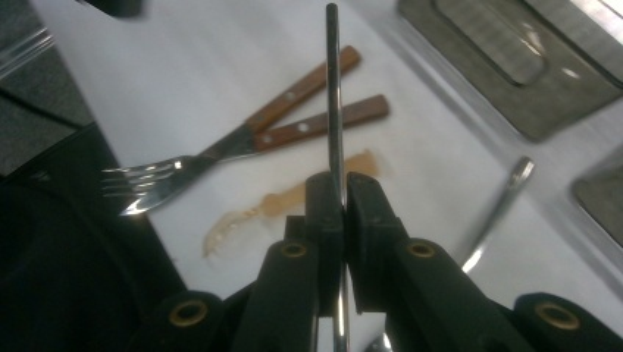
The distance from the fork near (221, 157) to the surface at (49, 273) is 16.3 cm.
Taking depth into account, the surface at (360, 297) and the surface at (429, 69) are 20.8 cm apart.
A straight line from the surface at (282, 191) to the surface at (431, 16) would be 15.9 cm long.
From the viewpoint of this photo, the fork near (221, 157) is 22.6 cm away.
